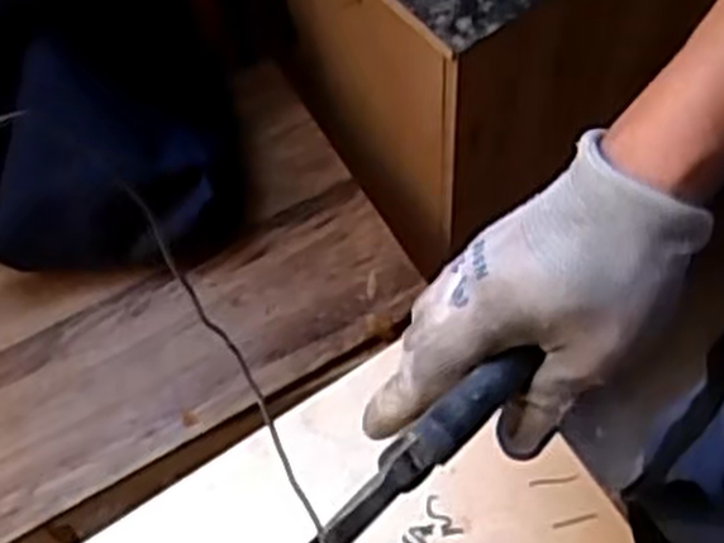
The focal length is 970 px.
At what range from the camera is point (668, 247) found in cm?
39.1

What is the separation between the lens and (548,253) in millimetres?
401

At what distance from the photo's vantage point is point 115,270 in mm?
1038

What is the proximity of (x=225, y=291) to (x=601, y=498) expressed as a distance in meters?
0.54

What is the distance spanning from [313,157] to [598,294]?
733 mm

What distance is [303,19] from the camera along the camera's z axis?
1.04m

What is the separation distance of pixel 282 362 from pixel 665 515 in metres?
0.59

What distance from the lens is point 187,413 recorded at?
3.213 ft

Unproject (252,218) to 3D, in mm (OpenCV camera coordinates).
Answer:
(-118, -60, 1071)

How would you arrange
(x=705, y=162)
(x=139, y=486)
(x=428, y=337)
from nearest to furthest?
1. (x=705, y=162)
2. (x=428, y=337)
3. (x=139, y=486)

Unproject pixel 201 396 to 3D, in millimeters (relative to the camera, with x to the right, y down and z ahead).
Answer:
(-154, 118, 984)

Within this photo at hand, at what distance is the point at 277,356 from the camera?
3.291ft

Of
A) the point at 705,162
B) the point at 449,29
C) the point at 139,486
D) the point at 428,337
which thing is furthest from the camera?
the point at 139,486

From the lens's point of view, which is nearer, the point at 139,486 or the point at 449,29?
the point at 449,29

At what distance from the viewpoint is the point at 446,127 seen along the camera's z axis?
934 millimetres

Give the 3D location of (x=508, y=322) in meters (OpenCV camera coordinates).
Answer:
(0.060, 0.020, 0.401)

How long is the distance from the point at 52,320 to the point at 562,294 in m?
0.74

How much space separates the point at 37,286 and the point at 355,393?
543 mm

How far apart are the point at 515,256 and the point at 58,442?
2.256ft

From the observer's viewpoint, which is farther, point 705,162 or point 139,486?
point 139,486

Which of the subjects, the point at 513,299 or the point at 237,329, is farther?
the point at 237,329

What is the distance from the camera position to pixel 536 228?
413 millimetres

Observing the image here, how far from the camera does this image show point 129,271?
3.407 ft
